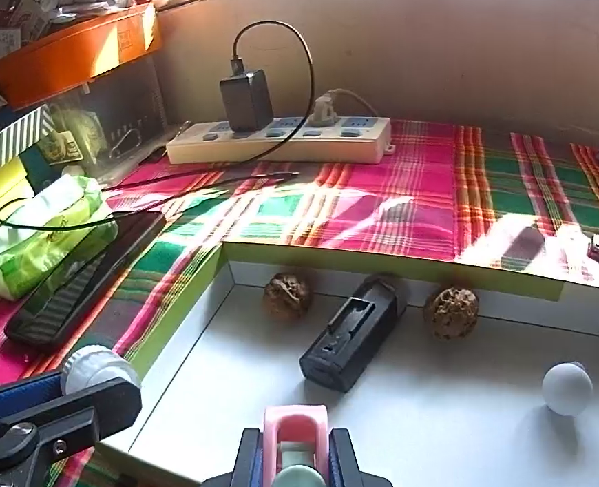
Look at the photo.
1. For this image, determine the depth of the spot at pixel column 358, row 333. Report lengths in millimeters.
202
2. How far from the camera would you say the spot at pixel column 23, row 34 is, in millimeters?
416
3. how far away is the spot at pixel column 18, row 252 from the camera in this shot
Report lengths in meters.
0.31
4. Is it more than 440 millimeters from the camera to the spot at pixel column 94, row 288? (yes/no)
no
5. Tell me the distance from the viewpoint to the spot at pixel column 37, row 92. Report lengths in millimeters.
453
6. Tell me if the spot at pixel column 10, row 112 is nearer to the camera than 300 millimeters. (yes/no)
no
